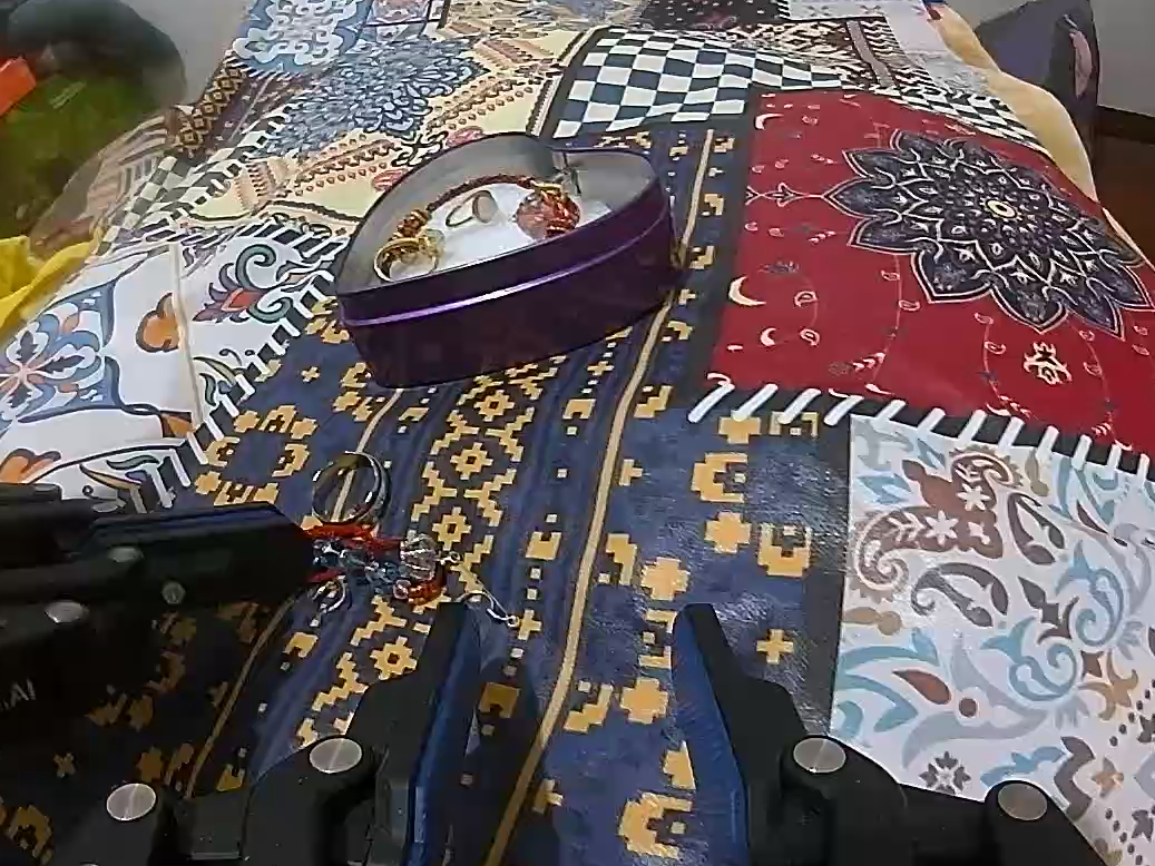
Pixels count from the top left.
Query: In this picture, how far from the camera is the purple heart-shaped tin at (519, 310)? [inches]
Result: 7.1 in
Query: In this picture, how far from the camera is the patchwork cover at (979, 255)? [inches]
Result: 7.0 in
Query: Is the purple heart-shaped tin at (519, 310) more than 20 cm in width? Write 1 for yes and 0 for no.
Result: 0
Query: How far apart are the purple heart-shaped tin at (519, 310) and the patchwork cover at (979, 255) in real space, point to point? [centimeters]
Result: 14.1 cm
